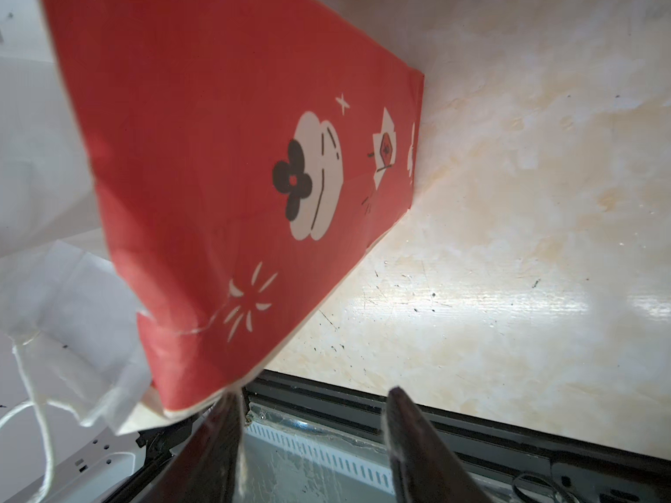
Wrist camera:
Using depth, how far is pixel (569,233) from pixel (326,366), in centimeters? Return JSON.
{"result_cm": 29.4}
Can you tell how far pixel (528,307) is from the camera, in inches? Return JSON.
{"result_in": 10.4}
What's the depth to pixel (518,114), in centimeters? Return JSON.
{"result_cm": 22.7}
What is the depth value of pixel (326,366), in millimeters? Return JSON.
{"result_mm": 398}
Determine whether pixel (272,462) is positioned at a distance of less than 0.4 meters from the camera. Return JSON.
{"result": false}
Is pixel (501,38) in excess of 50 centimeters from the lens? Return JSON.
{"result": false}
